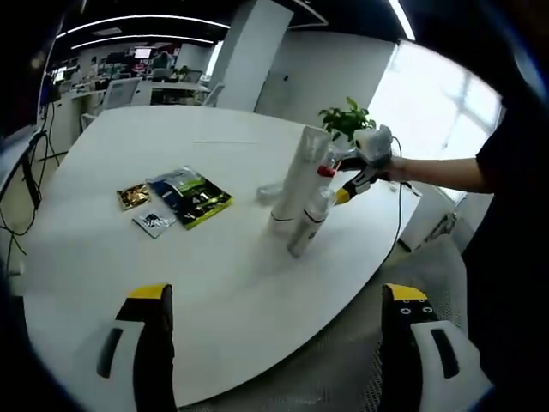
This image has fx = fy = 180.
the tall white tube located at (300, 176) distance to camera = 254mm.
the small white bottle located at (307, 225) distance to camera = 252mm.
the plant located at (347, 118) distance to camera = 927mm.
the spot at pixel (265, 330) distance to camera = 179mm.
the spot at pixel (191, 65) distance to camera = 4066mm.
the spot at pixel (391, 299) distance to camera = 83mm.
